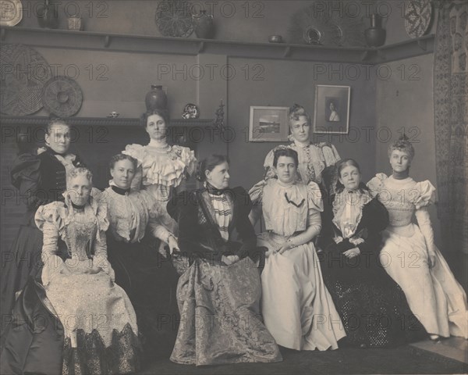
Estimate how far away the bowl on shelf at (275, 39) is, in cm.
561.3
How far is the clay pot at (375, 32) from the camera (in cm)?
572.7
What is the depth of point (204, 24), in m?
5.60
